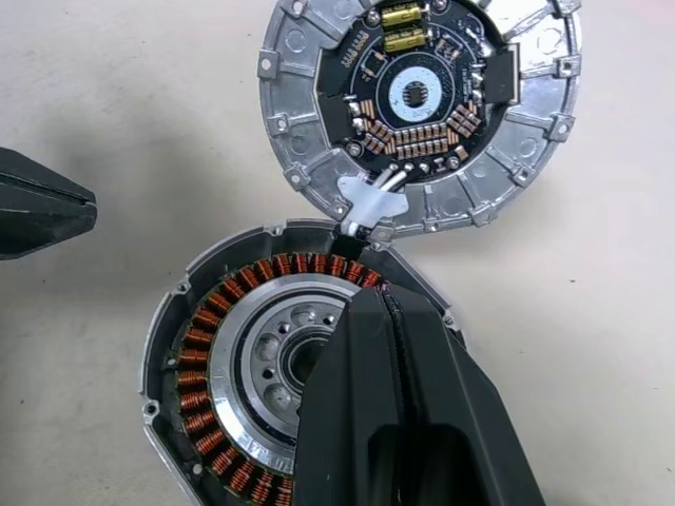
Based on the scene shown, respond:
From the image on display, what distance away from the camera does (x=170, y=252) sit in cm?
15.8

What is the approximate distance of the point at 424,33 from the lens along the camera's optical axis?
0.391ft

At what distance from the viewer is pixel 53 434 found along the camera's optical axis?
0.122 meters

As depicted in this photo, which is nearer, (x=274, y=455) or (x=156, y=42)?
(x=274, y=455)

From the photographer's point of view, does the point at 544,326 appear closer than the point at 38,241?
No

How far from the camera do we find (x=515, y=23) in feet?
0.375

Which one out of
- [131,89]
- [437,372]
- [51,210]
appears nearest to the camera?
[437,372]

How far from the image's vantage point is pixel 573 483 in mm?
144

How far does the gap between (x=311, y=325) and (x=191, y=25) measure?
188 millimetres

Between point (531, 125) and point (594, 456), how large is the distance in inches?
4.69

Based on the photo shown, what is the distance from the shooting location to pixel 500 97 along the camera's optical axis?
0.125 meters

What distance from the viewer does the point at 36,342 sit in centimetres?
13.4

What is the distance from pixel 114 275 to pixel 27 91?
4.04 inches

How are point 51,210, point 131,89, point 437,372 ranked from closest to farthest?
point 437,372 → point 51,210 → point 131,89

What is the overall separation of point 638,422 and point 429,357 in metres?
0.147

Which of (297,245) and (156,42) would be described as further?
(156,42)

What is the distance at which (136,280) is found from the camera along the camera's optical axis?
0.150 metres

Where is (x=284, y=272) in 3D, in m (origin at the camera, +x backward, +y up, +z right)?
(-0.137, -0.006, -0.016)

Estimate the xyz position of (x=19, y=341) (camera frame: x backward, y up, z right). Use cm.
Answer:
(-13.3, -2.8, -10.0)

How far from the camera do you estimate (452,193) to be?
13.6cm

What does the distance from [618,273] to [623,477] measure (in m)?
0.089

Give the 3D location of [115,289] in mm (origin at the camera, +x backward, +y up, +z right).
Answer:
(-147, -12, -77)

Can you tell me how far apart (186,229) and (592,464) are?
0.172 metres
